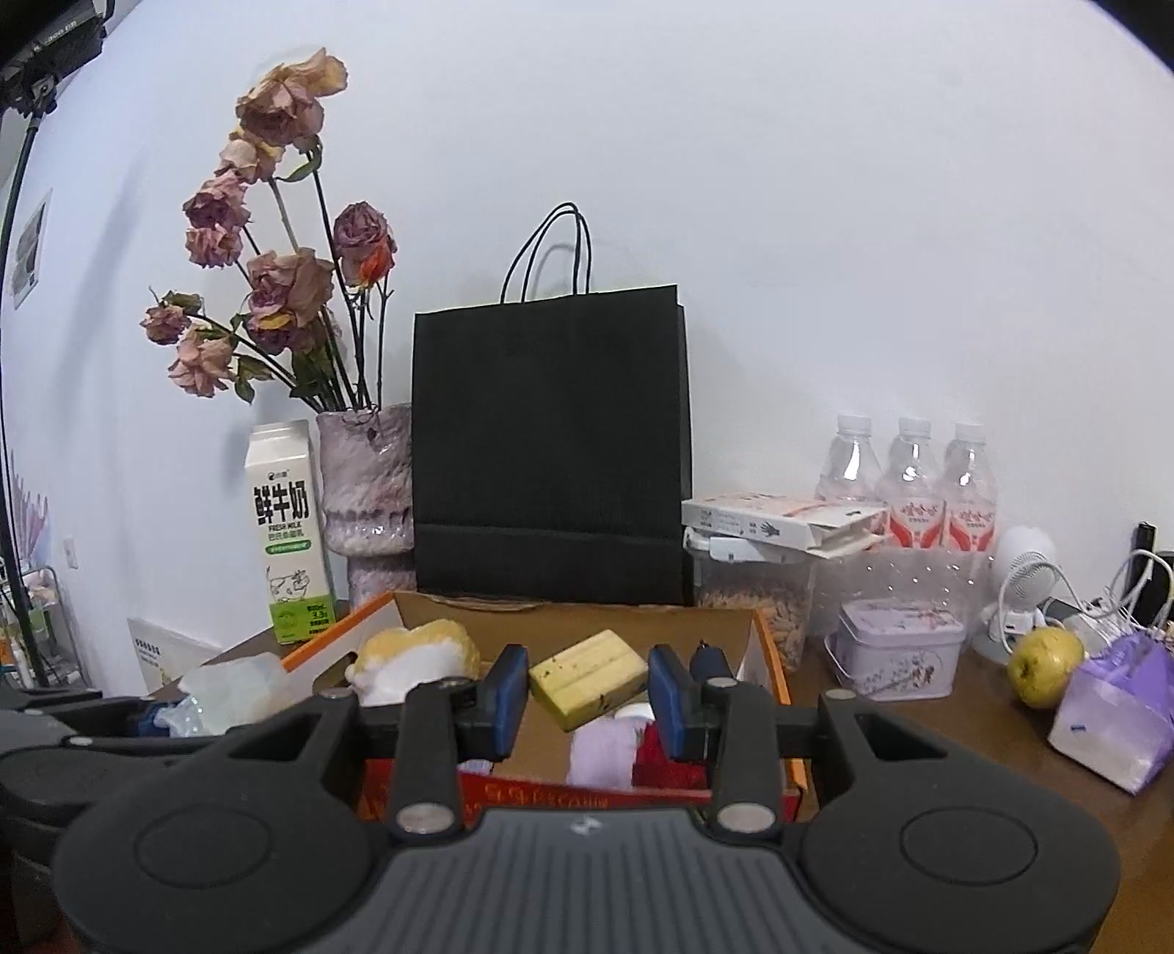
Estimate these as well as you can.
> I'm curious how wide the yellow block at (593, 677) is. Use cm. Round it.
around 2cm
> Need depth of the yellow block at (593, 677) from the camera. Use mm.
around 144mm
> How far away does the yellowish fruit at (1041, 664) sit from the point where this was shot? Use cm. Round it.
around 31cm
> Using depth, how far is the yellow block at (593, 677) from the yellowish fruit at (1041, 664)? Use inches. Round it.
around 16in
